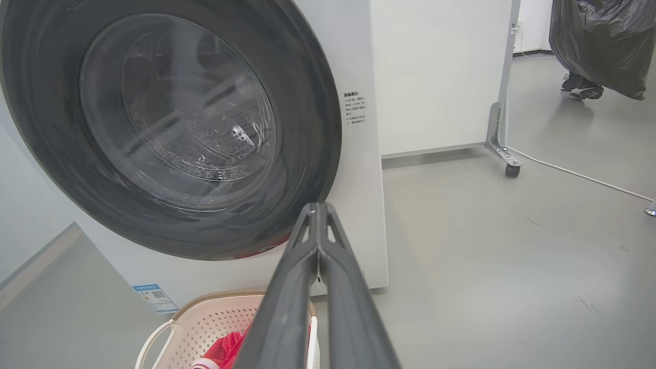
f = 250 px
I'm checking: the point at 258,238 further than 40 in from the camera? True or false? Answer: False
Distance between the point at 477,329 and the point at 220,146 please
(in inches) No need to be exact. Just the number. Answer: 25
Is the point at 91,308 less than 77 in from the camera? True or false? Answer: True
What depth does the camera see the point at 231,327 at? (in inches) No need to be exact. Just the number. Answer: 21
which of the point at 220,146 and the point at 588,206 does the camera see from farther away Answer: point at 588,206
How far is the point at 477,329 from where the picture was taken? (in inches) No need to be exact. Just the number. Answer: 20
Please tell me the depth of the point at 225,153 as seen from the camera. (in inches) No need to be exact. Just the number. Answer: 18
